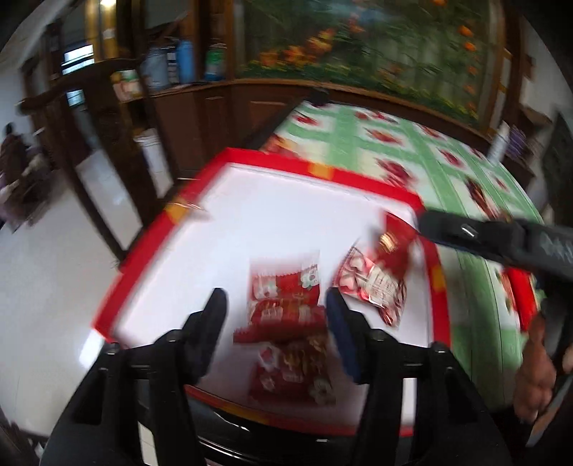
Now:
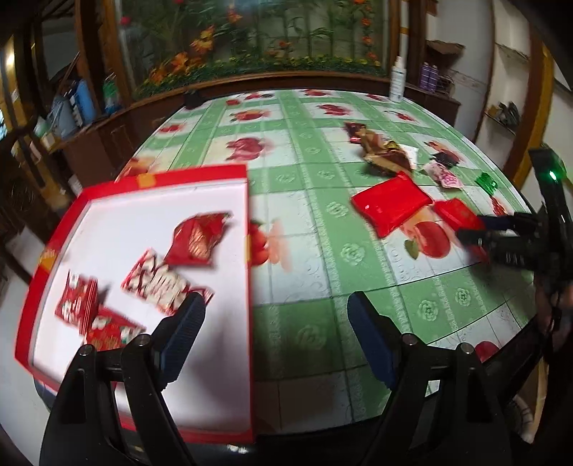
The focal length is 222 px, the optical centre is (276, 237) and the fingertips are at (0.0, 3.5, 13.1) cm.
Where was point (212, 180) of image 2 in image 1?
[389, 198]
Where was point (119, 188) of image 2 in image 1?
[279, 164]
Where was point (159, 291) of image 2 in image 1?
[380, 290]
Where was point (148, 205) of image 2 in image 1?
[313, 194]
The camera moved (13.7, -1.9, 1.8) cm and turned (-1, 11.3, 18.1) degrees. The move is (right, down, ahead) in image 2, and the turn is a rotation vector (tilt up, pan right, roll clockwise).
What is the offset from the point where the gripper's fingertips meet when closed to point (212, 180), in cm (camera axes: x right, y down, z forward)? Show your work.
Same point in image 1: (389, 198)
Lens distortion: too large to triangulate
Depth: about 25.2 cm
Right of the camera: about -7.6 cm
Down from the camera: about -6.7 cm
From the fingertips = (right, down, depth) - fingertips = (-7.6, -6.7, 25.2) - (0.0, 3.5, 13.1) = (-7.6, -10.2, 12.1) cm
Between the fingers? no
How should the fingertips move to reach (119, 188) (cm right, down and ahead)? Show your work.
Same point in image 1: (279, 164)
Lens distortion: too large to triangulate
Depth: about 24.2 cm
Right of the camera: about -21.2 cm
Down from the camera: about -6.7 cm
From the fingertips = (right, down, depth) - fingertips = (-21.2, -6.7, 24.2) - (0.0, 3.5, 13.1) = (-21.2, -10.2, 11.1) cm
Between the fingers? no
